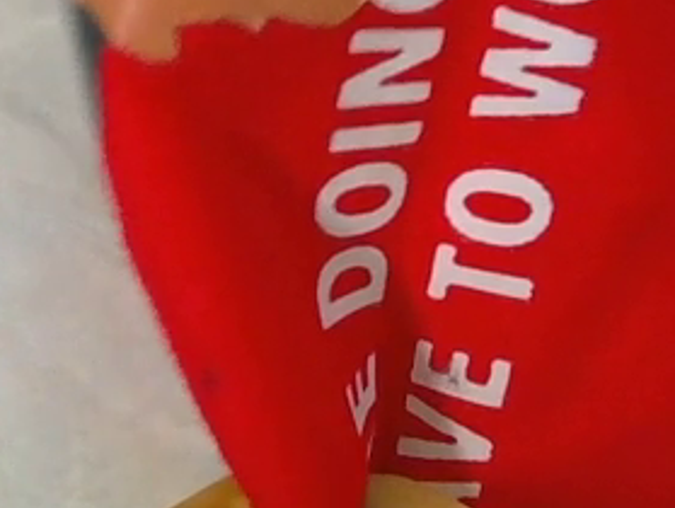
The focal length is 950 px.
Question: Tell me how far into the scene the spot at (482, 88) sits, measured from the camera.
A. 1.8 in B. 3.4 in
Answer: B

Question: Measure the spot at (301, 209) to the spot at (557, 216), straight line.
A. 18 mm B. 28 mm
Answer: B

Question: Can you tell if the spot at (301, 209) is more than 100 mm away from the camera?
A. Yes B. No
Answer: B

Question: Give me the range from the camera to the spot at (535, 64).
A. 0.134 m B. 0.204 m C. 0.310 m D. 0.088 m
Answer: D

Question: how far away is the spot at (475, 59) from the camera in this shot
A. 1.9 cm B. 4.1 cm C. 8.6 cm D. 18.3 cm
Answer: C

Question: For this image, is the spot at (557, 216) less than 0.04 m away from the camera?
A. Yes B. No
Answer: B

